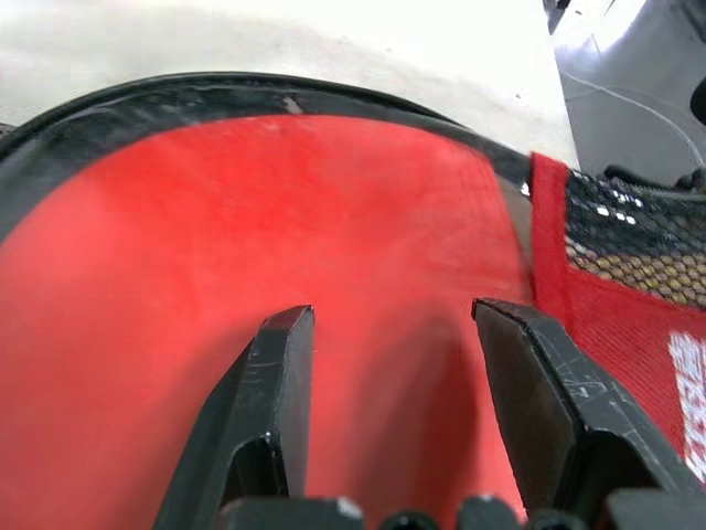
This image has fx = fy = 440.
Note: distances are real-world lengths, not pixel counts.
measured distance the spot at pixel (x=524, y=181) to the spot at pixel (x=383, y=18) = 139 mm.
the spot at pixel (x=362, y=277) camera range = 123 mm.
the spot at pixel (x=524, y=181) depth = 150 mm.
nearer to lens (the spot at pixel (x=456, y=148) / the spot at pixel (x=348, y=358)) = The spot at pixel (x=348, y=358).
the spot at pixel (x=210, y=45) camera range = 192 mm.
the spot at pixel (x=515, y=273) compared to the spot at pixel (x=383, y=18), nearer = The spot at pixel (x=515, y=273).
